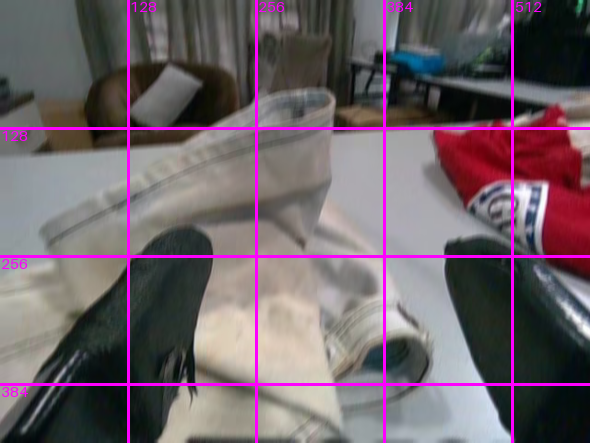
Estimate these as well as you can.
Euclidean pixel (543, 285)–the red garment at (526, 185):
459mm
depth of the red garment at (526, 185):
459mm
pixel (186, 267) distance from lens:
82mm
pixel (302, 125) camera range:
271mm
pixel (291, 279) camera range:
292mm
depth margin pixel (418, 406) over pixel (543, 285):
171mm
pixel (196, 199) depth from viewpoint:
239mm
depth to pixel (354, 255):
363mm
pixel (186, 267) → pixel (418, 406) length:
217mm
